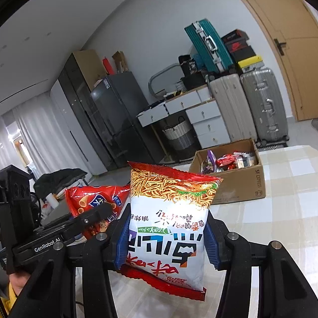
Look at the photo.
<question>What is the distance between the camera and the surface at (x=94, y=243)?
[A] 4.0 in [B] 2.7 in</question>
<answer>B</answer>
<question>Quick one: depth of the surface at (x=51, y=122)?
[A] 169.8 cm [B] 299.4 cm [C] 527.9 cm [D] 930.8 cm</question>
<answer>B</answer>
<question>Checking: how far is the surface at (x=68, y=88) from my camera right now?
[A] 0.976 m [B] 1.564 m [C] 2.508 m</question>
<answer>C</answer>
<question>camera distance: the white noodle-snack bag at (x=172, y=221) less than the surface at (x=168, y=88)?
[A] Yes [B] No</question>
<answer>A</answer>
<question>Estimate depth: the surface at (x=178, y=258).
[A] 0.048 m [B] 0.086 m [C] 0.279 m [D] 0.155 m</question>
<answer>B</answer>
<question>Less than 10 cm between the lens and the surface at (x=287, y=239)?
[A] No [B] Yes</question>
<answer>A</answer>
